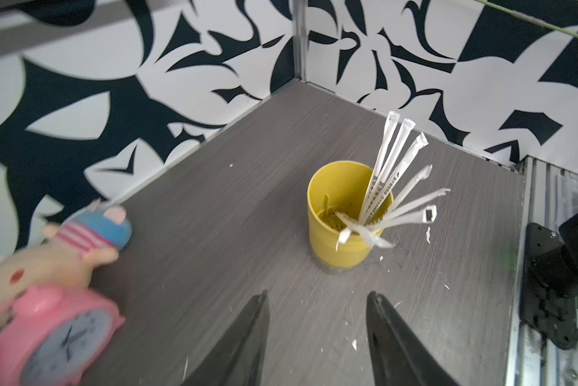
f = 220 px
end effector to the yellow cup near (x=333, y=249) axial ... 16.3 centimeters
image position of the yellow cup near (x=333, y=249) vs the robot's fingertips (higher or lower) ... higher
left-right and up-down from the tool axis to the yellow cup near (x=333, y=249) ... right 2.7 centimeters, down 11.7 centimeters
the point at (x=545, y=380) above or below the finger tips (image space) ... below
